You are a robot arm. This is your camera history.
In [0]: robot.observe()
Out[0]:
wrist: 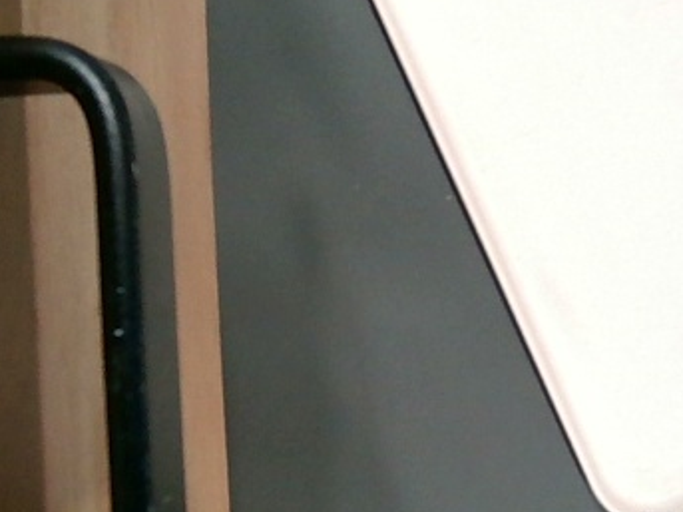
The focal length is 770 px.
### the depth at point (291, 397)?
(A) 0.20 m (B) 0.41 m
(B) 0.41 m

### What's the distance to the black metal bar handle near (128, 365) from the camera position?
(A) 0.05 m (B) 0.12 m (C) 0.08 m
(B) 0.12 m

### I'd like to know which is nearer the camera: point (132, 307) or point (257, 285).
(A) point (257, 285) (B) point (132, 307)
(B) point (132, 307)

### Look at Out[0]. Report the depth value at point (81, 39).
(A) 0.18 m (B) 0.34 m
(A) 0.18 m

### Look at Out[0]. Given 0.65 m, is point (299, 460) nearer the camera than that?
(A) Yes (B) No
(A) Yes

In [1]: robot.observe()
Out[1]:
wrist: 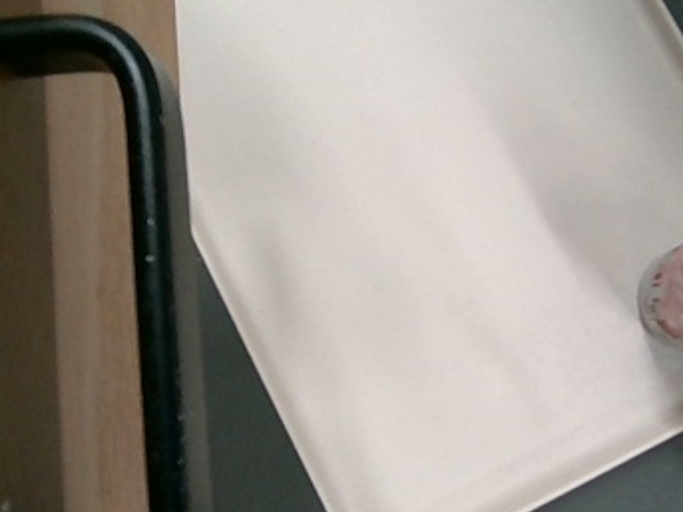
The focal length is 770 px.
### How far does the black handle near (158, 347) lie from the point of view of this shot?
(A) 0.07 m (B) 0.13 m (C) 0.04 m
(B) 0.13 m

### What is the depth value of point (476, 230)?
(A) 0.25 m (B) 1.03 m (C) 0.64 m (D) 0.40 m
(D) 0.40 m

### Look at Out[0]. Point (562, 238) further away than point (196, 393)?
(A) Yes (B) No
(A) Yes

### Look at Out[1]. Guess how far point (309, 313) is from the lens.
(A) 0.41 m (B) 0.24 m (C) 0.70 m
(A) 0.41 m

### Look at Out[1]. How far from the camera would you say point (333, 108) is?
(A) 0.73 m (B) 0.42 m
(B) 0.42 m

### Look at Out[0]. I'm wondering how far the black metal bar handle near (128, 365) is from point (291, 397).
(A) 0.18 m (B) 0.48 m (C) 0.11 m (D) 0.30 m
(D) 0.30 m

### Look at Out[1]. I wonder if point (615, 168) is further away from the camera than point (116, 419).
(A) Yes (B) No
(A) Yes

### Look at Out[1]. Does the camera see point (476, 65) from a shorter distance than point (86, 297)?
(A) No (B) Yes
(A) No

